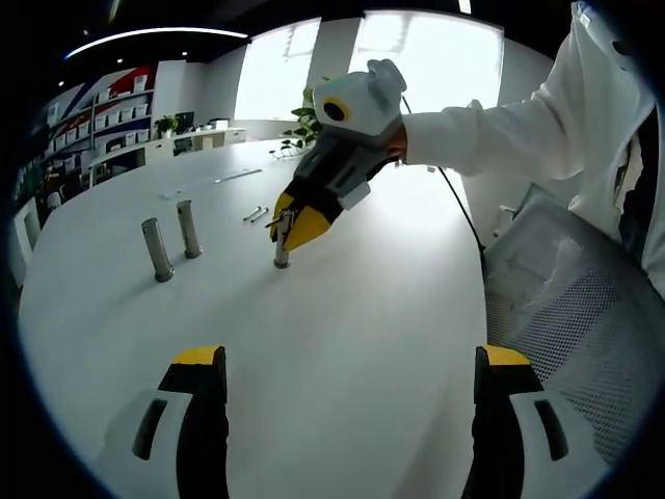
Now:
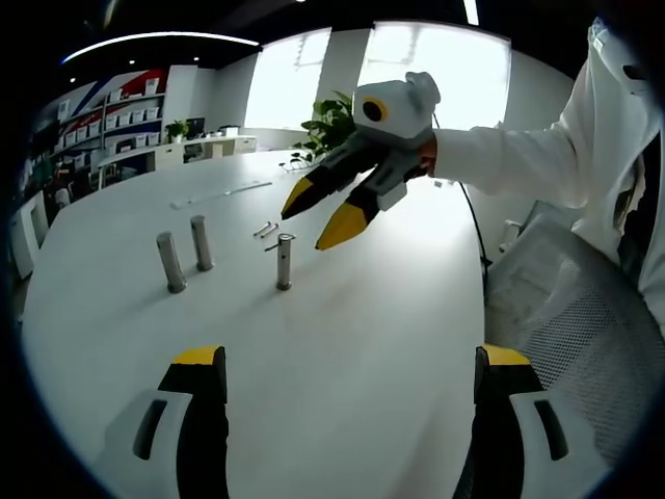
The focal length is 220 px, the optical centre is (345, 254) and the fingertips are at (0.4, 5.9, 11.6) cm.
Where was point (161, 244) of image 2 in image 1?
[146, 231]
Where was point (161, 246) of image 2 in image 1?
[147, 233]
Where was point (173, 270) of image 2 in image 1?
[159, 258]
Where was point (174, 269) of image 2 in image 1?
[160, 257]
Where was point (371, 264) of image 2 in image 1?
[364, 246]
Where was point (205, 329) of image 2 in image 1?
[196, 317]
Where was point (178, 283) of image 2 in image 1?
[165, 271]
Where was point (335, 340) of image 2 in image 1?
[332, 323]
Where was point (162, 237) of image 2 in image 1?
[147, 223]
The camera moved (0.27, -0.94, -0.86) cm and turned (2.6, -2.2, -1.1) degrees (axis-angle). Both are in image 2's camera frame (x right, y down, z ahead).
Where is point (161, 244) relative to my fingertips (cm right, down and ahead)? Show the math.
Same point in image 1: (146, 231)
Lens distortion: too large to triangulate
Estimated depth ≈ 16.1 cm
Right of the camera ≈ -18.3 cm
Down from the camera ≈ -0.9 cm
From the fingertips = (right, down, depth) - fingertips = (-18.3, -0.9, 16.1) - (0.4, 5.9, 11.6) = (-18.7, -6.8, 4.5) cm
Between the fingers? no
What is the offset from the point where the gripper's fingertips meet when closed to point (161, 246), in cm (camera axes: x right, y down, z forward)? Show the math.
Same point in image 1: (147, 233)
Lens distortion: too large to triangulate
Estimated depth ≈ 16.2 cm
Right of the camera ≈ -18.3 cm
Down from the camera ≈ -0.7 cm
From the fingertips = (right, down, depth) - fingertips = (-18.3, -0.7, 16.2) - (0.4, 5.9, 11.6) = (-18.7, -6.6, 4.6) cm
Between the fingers? no
